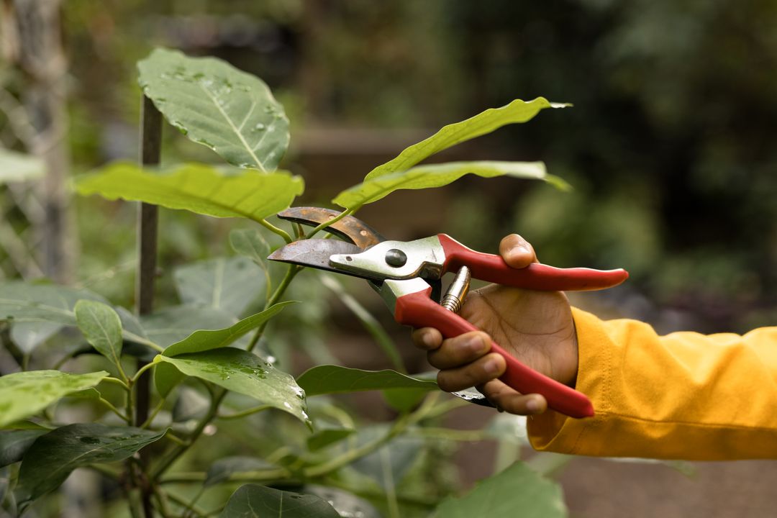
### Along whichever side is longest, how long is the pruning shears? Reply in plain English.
Somewhere around 21.3 cm.

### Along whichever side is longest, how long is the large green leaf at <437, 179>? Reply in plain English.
Somewhere around 10.6 cm.

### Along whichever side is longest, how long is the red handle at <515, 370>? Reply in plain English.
Somewhere around 12.7 cm.

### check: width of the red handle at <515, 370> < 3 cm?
yes

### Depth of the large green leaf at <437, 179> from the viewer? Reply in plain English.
Roughly 48.1 cm.

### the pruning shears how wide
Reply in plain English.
Best guess: 5.4 cm.

